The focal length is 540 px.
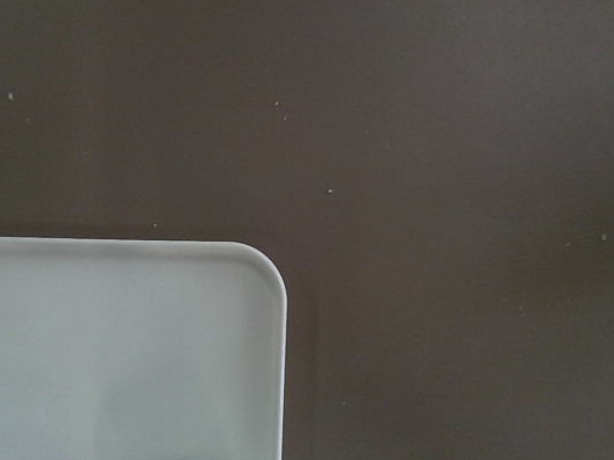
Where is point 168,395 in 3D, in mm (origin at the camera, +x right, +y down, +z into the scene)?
(-83, 100, 321)

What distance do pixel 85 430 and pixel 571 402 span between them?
28.3 centimetres

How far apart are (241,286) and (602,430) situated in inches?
8.42

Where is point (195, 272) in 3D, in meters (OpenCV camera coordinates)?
(-0.066, 0.025, 0.320)

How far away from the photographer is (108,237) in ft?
1.079

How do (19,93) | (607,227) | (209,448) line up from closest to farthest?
(607,227) → (209,448) → (19,93)

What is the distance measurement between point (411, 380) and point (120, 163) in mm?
216

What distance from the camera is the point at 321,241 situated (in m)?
0.313

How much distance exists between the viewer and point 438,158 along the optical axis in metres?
0.307

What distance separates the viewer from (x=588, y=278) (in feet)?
0.969

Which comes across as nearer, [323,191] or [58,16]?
[323,191]

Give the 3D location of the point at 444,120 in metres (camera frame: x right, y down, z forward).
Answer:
(0.078, -0.062, 0.307)

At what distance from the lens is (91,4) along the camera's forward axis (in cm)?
33.4

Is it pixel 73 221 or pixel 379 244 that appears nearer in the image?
pixel 379 244

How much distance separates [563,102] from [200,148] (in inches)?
8.19

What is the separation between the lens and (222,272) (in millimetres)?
319

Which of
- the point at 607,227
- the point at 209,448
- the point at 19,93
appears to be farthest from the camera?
the point at 19,93

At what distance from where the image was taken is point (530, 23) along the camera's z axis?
0.302 metres

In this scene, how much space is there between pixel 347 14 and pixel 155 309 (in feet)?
0.685

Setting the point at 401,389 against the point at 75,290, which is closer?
the point at 401,389

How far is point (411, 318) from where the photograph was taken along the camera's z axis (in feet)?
1.004

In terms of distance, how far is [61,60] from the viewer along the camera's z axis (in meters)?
0.336

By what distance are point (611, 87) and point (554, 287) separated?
114 mm
